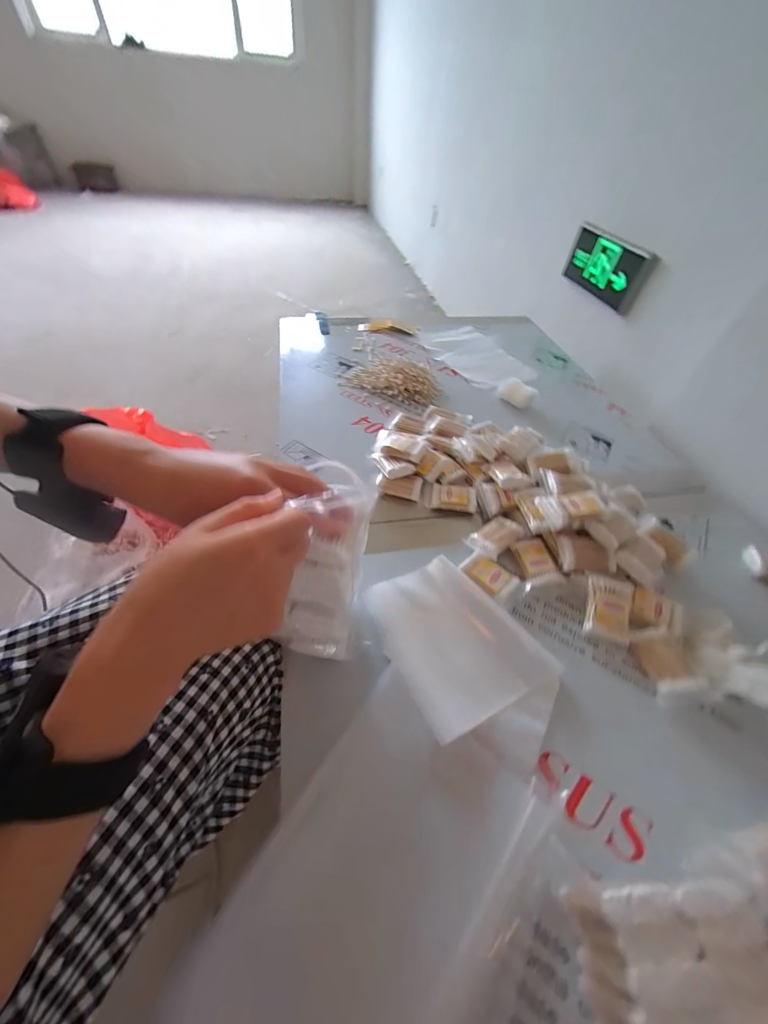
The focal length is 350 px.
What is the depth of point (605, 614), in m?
0.45
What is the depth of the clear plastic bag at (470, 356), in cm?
94.4
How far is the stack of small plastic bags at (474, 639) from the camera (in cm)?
43.8
